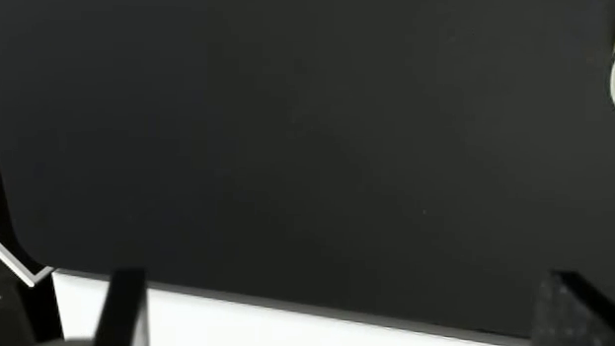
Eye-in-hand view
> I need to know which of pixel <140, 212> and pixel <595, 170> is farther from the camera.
Pixel <140, 212>
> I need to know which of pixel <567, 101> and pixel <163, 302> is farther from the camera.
Pixel <163, 302>
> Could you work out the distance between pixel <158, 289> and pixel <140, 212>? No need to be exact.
114 millimetres
